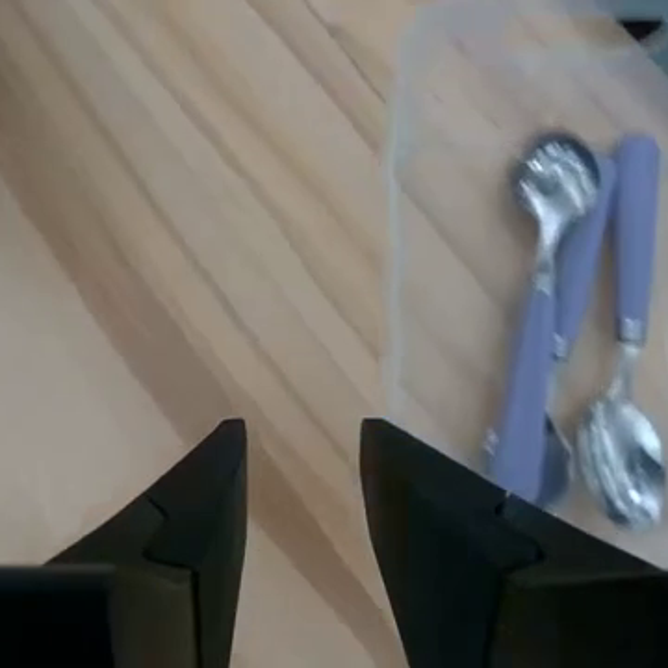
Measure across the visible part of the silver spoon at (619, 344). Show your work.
Actual span ~ 16.6 cm
Edge pixels: (616, 149), (622, 526)
Apparent span = sqrt((622 - 616)**2 + (526 - 149)**2) = 377 px
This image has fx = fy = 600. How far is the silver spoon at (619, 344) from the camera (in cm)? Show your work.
Depth = focal length * actual span / apparent span = 600 * 16.6 / 377 = 26.4 cm
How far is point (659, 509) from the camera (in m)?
0.245
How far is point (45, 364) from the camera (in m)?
0.266
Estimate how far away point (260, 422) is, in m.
0.258
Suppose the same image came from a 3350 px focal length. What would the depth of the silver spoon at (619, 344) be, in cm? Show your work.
Depth = focal length * actual span / apparent span = 3350 * 16.6 / 377 = 147.5 cm
